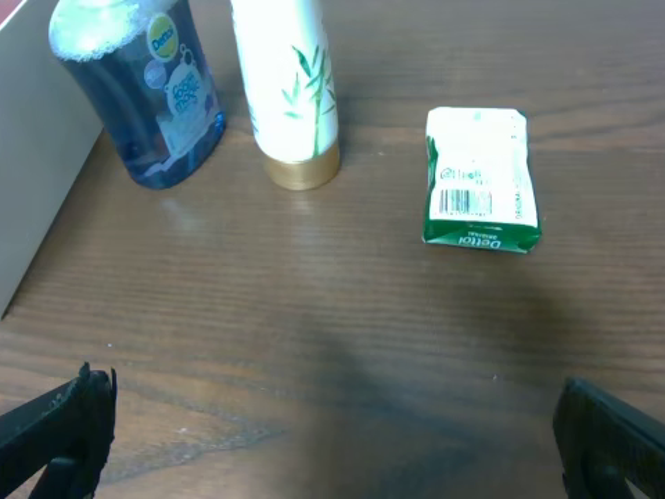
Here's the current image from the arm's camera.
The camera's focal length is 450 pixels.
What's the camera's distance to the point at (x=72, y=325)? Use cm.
~23.1 cm
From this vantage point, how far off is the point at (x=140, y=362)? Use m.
~0.217 m
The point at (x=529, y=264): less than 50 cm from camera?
yes
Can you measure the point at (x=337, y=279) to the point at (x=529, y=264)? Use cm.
~10.0 cm
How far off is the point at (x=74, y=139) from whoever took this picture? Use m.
~0.288 m
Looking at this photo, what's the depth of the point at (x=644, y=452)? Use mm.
~69 mm
